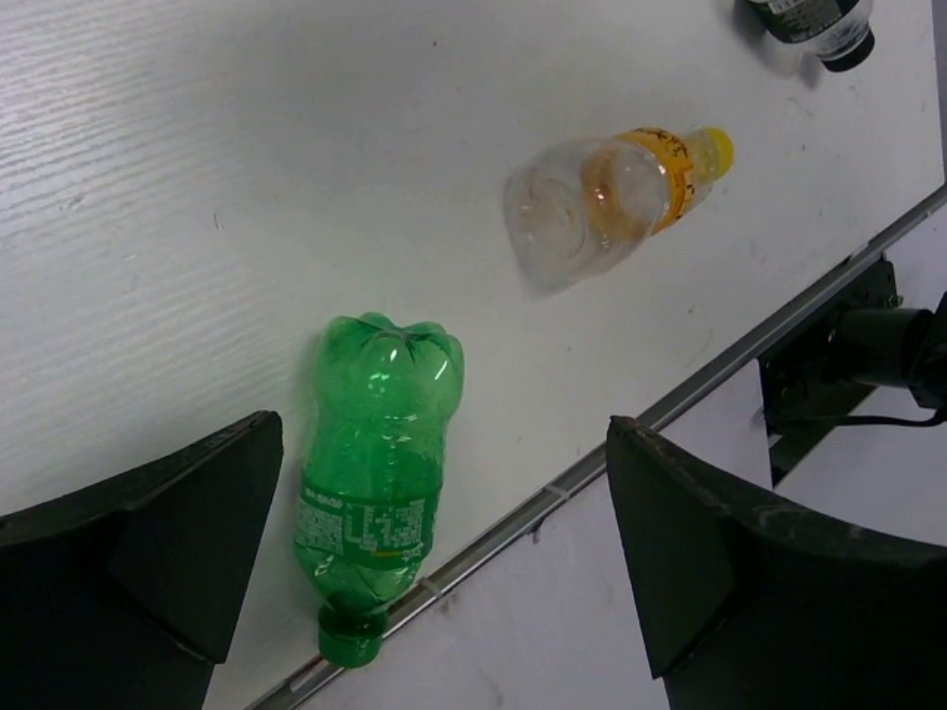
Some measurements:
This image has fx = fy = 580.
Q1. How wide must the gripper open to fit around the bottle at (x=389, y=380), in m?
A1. 0.055 m

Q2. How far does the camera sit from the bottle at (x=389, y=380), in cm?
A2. 22.1 cm

